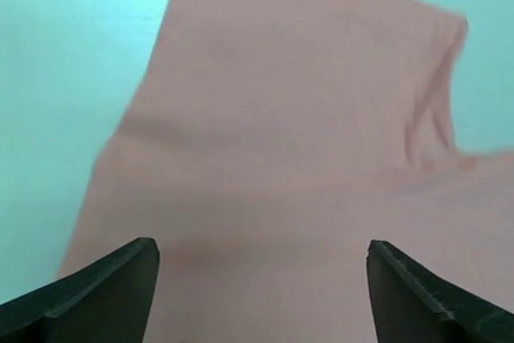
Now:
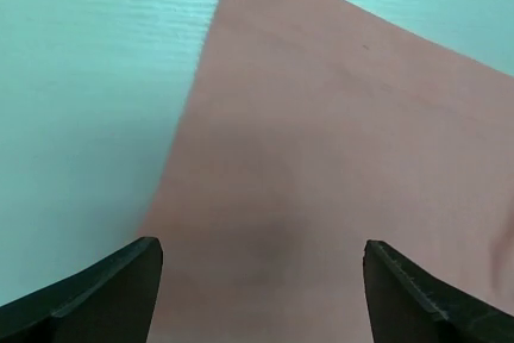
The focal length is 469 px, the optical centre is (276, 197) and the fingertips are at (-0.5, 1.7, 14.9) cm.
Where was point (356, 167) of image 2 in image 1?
[299, 75]
